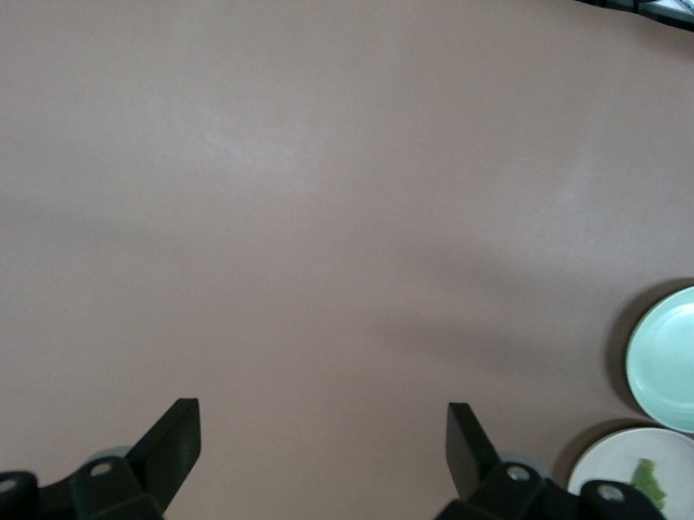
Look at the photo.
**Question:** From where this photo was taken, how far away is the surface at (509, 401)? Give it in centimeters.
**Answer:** 56.5 centimeters

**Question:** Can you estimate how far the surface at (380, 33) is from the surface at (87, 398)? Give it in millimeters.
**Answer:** 625 millimeters

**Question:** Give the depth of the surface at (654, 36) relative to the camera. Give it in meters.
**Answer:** 0.499 meters

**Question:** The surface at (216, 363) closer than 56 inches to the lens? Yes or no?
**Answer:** Yes

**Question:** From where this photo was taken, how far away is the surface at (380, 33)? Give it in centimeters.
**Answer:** 50.8 centimeters

